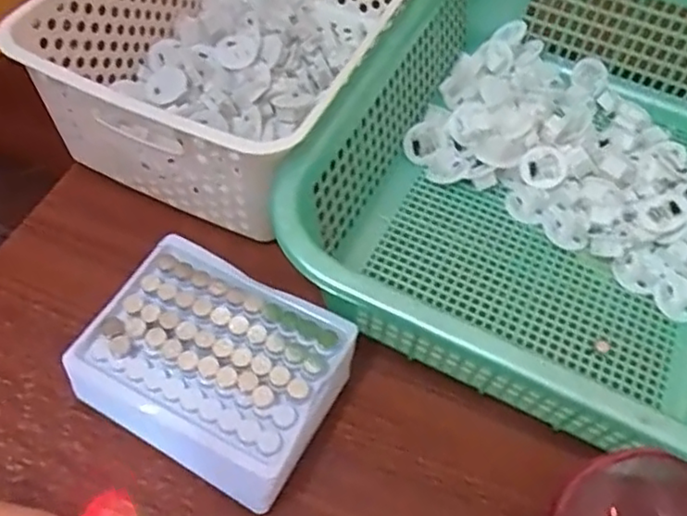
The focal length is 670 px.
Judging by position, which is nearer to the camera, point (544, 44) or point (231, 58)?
point (231, 58)

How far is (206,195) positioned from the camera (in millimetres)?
434

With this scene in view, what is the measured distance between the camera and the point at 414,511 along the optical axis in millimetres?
375

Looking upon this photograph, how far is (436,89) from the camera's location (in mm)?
543

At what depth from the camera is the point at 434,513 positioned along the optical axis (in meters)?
0.376

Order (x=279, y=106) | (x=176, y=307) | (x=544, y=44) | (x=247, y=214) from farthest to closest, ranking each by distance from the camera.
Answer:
(x=544, y=44) > (x=279, y=106) > (x=247, y=214) > (x=176, y=307)

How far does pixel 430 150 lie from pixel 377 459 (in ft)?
0.777

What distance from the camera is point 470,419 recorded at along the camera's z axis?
41.0 centimetres

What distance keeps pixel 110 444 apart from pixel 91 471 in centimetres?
1.8

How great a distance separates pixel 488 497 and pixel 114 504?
204 mm

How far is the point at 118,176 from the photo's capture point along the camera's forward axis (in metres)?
0.493

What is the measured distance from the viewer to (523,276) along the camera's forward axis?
0.464 m

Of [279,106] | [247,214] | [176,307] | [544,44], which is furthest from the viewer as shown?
[544,44]

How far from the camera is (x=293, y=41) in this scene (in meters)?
0.575

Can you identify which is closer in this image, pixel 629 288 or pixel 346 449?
pixel 346 449

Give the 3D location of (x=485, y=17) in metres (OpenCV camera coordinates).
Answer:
(0.124, -0.210, 0.577)

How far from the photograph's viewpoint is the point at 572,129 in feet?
1.706

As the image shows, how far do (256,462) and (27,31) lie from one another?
12.33 inches

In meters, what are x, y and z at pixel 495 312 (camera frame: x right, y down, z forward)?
(0.100, 0.036, 0.445)

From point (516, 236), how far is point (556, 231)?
0.028 m

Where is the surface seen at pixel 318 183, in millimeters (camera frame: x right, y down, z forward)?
(-15, -44, 394)

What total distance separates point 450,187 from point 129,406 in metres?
0.273

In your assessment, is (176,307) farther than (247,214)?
No
